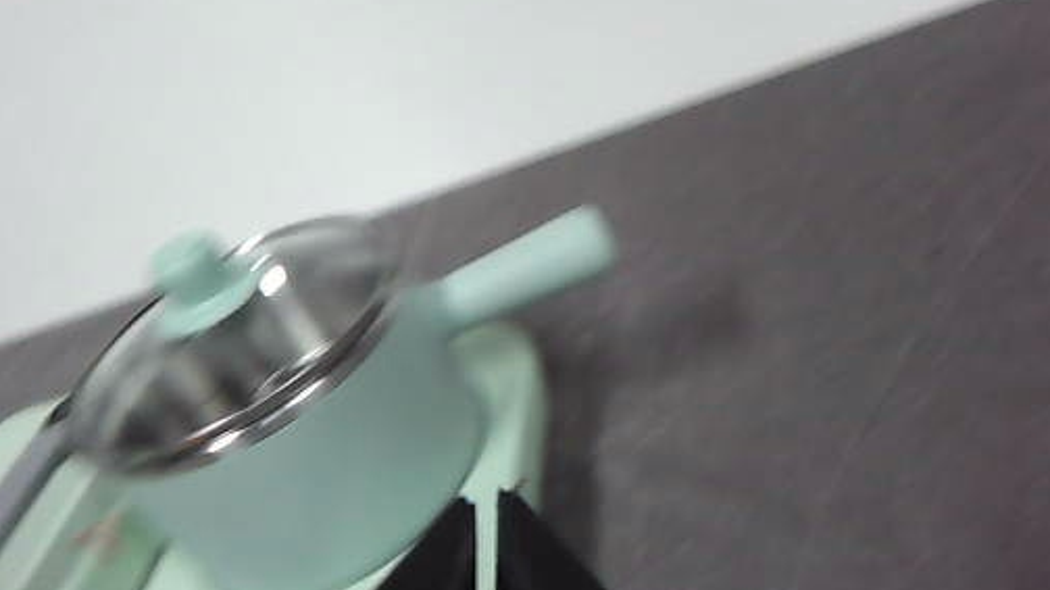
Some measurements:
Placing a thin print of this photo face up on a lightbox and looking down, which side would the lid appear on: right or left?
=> Left.
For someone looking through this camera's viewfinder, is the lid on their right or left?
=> Left.
